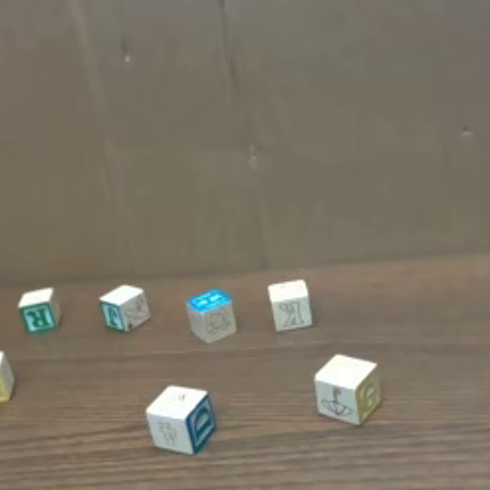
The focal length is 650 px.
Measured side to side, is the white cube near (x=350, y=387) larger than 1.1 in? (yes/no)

Yes.

